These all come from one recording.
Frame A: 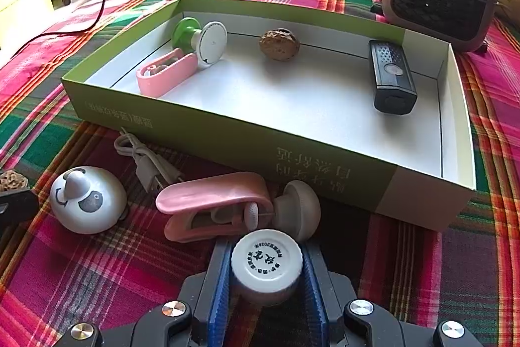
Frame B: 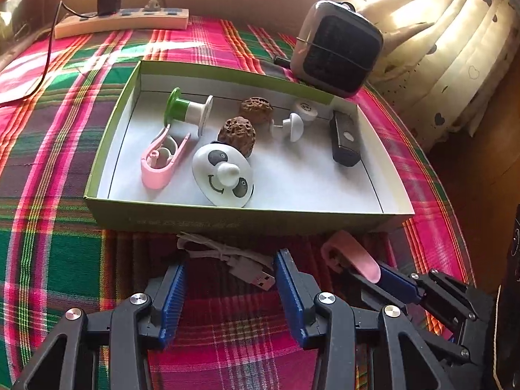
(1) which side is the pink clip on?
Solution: left
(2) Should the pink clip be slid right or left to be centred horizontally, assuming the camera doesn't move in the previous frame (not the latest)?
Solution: right
